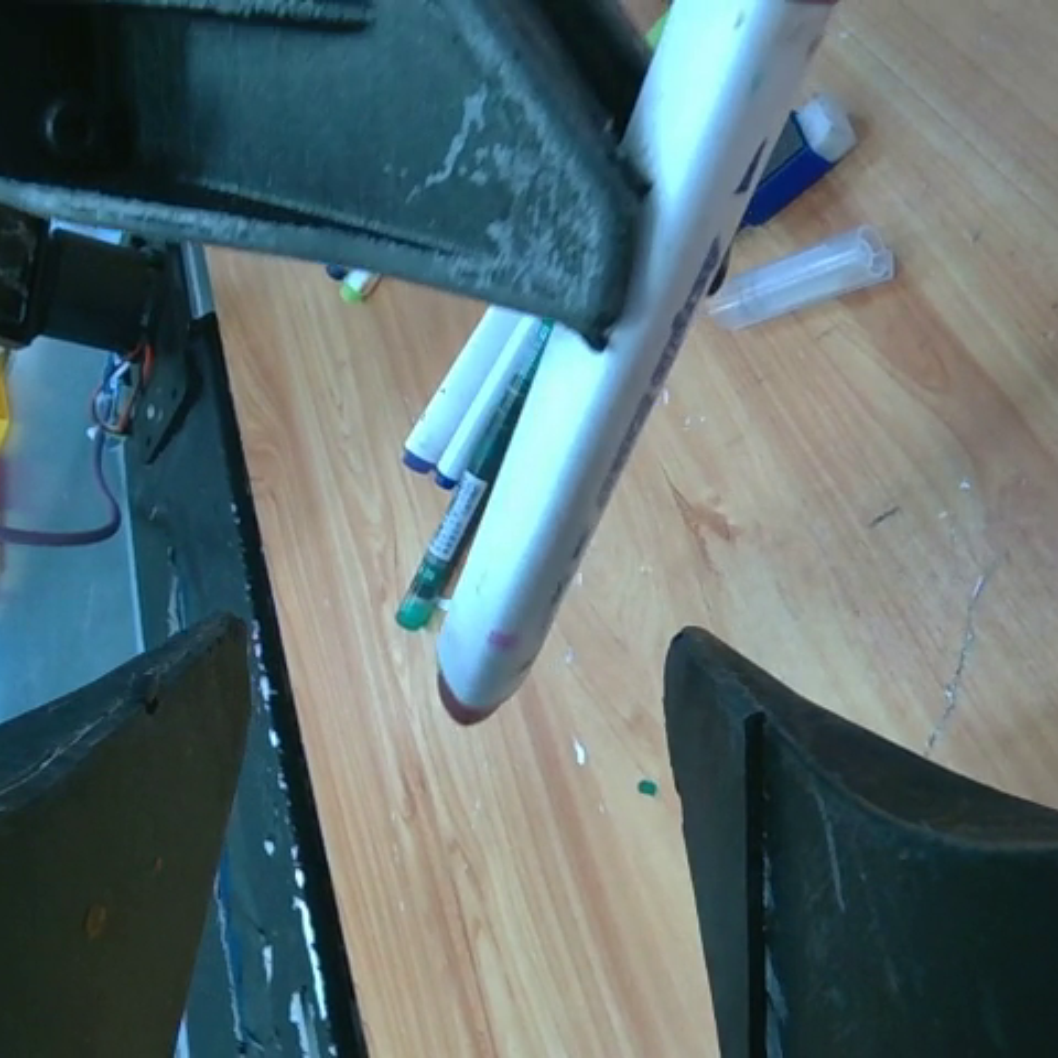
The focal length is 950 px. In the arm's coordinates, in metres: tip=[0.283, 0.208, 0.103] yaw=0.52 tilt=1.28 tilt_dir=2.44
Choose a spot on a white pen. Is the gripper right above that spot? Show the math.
White pen: at (732, 54)
Where the gripper would land: (785, 670)
Gap right in the picture ≈ 0.082 m (measured parallel to the ground, though from here the point appears left of the landing spot)
Gap up in the picture ≈ 0.036 m
Picture right, in the arm's axes = (cos(yaw), sin(yaw)) = (cos(0.52), sin(0.52)) = (0.868, 0.497)
Picture up, in the arm's axes = (-sin(yaw), cos(yaw)) = (-0.497, 0.868)
Move = gap right × picture right + gap up × picture up = 0.082 × (0.868, 0.497) + 0.036 × (-0.497, 0.868) = (0.053, 0.072) m
Goal = tip + move = (0.283, 0.208) + (0.053, 0.072) = (0.336, 0.280) m
Distance to move = √(0.053² + 0.072²) = 0.089 m
Lined up (within 0.02 m)? 0.089 ≥ 0.02, so no
